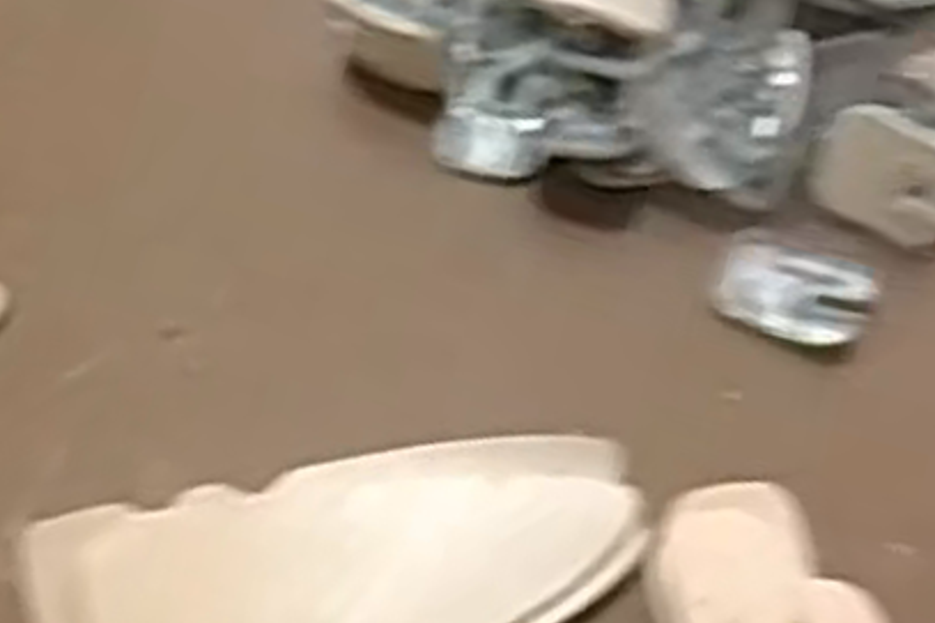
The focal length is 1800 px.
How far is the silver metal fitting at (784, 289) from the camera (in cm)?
48.7
